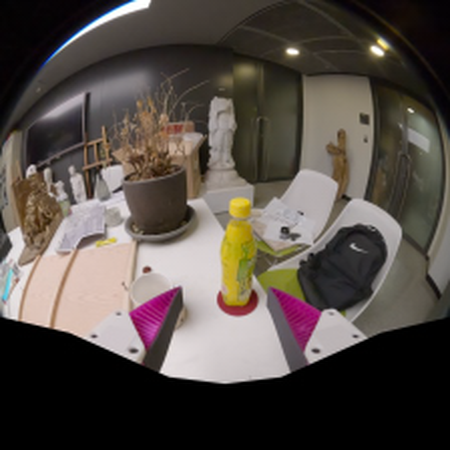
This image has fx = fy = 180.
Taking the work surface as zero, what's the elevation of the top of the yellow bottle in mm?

229 mm

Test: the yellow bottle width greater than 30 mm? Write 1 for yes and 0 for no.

1

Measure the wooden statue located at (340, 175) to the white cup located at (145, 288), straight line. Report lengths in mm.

3341 mm

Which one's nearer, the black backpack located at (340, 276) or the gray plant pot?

the gray plant pot

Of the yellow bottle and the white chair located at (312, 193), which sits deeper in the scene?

the white chair

